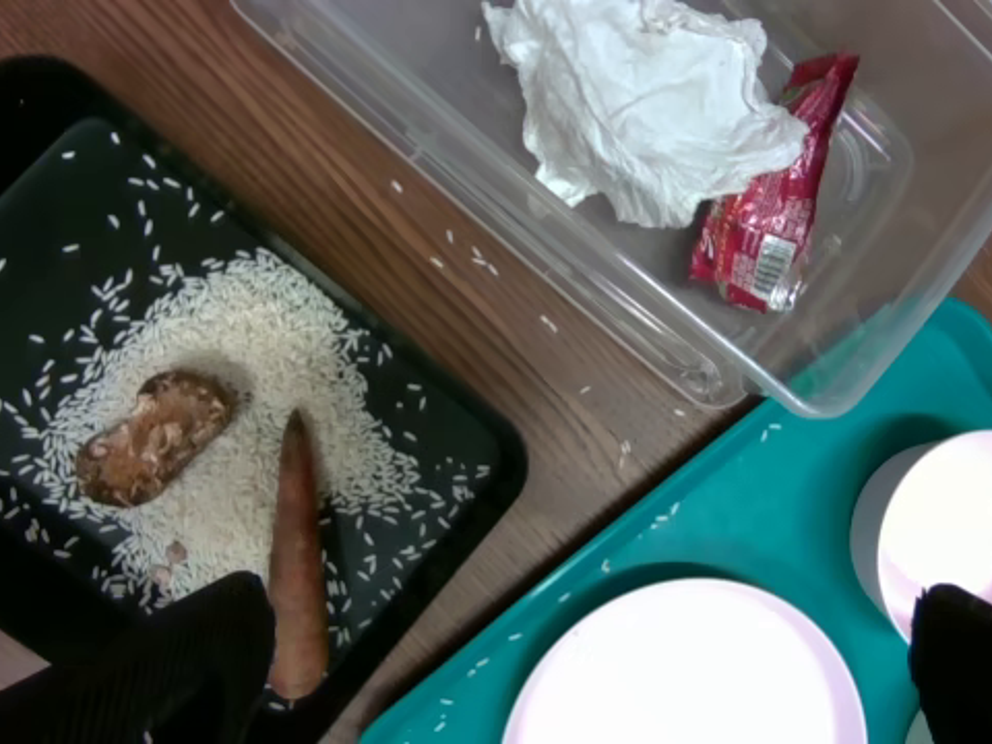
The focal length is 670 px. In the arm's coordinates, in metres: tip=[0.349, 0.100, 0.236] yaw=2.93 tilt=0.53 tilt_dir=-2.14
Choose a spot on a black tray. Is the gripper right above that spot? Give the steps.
Black tray: at (21, 203)
Where the gripper would land: (495, 459)
Gap right in the image ≈ -0.208 m
Gap up in the image ≈ 0.114 m
Image right, in the arm's axes = (cos(yaw), sin(yaw)) = (cos(2.93), sin(2.93)) = (-0.978, 0.210)
Image up, in the arm's axes = (-sin(yaw), cos(yaw)) = (-0.210, -0.978)
Move = gap right · image right + gap up · image up = -0.208 · (-0.978, 0.210) + 0.114 · (-0.210, -0.978) = (0.179, -0.155) m
Target = tip + move = (0.349, 0.100) + (0.179, -0.155) = (0.528, -0.055) m
Length of the move = √(0.179² + (-0.155)²) = 0.237 m
Lined up (within 0.02 m)? 0.237 ≥ 0.02, so no
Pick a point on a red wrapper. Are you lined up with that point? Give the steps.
Red wrapper: at (751, 246)
Where the gripper would land: (495, 459)
Gap right in the image ≈ 0.123 m
Gap up in the image ≈ 0.106 m
Image right, in the arm's axes = (cos(yaw), sin(yaw)) = (cos(2.93), sin(2.93)) = (-0.978, 0.210)
Image up, in the arm's axes = (-sin(yaw), cos(yaw)) = (-0.210, -0.978)
Move = gap right · image right + gap up · image up = 0.123 · (-0.978, 0.210) + 0.106 · (-0.210, -0.978) = (-0.143, -0.078) m
Target = tip + move = (0.349, 0.100) + (-0.143, -0.078) = (0.206, 0.022) m
Length of the move = √((-0.143)² + (-0.078)²) = 0.163 m
Lined up (within 0.02 m)? 0.163 ≥ 0.02, so no
